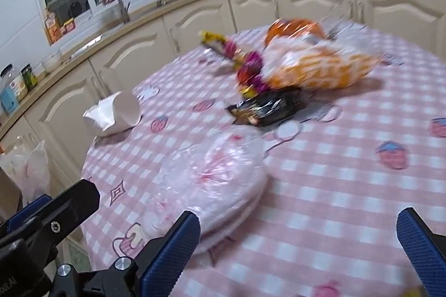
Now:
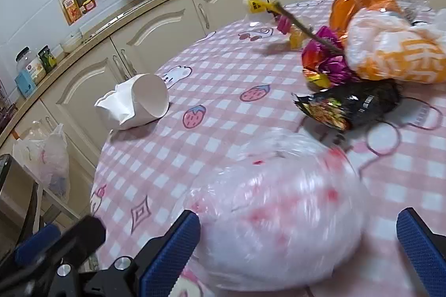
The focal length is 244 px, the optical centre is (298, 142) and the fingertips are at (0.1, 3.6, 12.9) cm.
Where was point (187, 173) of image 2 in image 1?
[152, 162]
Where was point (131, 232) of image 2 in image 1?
[110, 205]
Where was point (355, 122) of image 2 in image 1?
[267, 120]
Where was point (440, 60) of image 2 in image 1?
[339, 68]
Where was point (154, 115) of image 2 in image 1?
[130, 124]
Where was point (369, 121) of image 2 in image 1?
[280, 119]
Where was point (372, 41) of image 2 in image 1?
[280, 59]
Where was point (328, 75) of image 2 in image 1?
[254, 88]
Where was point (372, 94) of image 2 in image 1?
[280, 99]
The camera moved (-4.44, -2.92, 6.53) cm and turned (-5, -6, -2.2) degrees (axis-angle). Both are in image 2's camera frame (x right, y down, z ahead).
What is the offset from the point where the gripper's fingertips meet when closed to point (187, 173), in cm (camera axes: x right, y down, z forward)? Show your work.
In image 1: (152, 162)
Lens distortion: noticeable, but triangulation still works here
Without the rotation = (152, 162) rotated by (5, 6, 2.2) degrees = (185, 135)
Shift in y = 135 - 173 = -38 px
Pixels from centre = 135 - 142 = -7 px
Depth = (focal length · move down - pixels from centre · move ahead) / shift = (244 · (-2.92) - (-7) · 6.53) / (-38) = (-712.48 - (-45.71)) / (-38) = -666.77 / (-38) = 17.5 cm
Right of the camera ≈ -8.6 cm
Down from the camera ≈ 2.4 cm
Offset = (right, down, depth) - fingertips = (-8.6, 2.4, 17.5) - (0.1, 3.6, 12.9) = (-8.7, -1.2, 4.6) cm
Would closing now pinch that exact spot? no
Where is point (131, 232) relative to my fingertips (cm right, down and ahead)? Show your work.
In image 1: (110, 205)
Lens distortion: noticeable, but triangulation still works here
Without the rotation = (110, 205) rotated by (5, 6, 2.2) degrees = (149, 173)
Shift in y = 173 - 232 = -59 px
Pixels from centre = 173 - 142 = 31 px
Depth = (focal length · move down - pixels from centre · move ahead) / shift = (244 · (-2.92) - 31 · 6.53) / (-59) = (-712.48 - 202.43) / (-59) = -914.91 / (-59) = 15.5 cm
Right of the camera ≈ -13.6 cm
Down from the camera ≈ 7.4 cm
Offset = (right, down, depth) - fingertips = (-13.6, 7.4, 15.5) - (0.1, 3.6, 12.9) = (-13.7, 3.8, 2.6) cm
Would closing now pinch that exact spot? no
